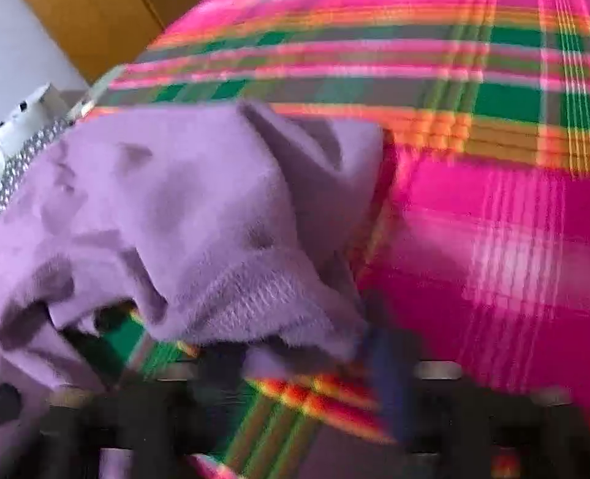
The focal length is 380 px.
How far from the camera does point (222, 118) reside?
162 mm

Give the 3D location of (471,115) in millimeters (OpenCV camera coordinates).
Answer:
(96, -66, 181)

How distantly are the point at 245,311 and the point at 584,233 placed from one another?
5.49 inches

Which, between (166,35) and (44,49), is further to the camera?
(44,49)

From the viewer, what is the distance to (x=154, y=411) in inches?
2.71

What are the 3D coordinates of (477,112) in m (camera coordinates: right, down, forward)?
(0.100, -0.068, 0.181)

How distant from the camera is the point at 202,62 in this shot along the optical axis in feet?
1.112

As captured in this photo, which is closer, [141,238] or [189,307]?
[189,307]

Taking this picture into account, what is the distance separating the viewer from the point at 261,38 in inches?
12.57

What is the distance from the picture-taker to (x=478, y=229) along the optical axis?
149 millimetres

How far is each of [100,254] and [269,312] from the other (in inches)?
4.14

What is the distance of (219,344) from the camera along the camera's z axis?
10.5cm

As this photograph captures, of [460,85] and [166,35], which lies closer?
[460,85]

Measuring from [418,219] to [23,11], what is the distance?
1908mm

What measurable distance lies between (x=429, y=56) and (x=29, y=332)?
0.302m

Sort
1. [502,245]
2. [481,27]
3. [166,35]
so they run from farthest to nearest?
[166,35], [481,27], [502,245]

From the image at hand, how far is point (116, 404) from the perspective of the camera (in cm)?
7.1

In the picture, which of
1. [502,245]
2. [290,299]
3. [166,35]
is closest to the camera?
[290,299]

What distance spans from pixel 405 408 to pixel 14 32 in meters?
1.927

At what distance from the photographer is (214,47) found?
1.143ft

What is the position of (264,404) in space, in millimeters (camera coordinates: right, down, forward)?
(-13, 69, 147)

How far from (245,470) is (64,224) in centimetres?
23.8

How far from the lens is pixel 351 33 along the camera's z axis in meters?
0.269
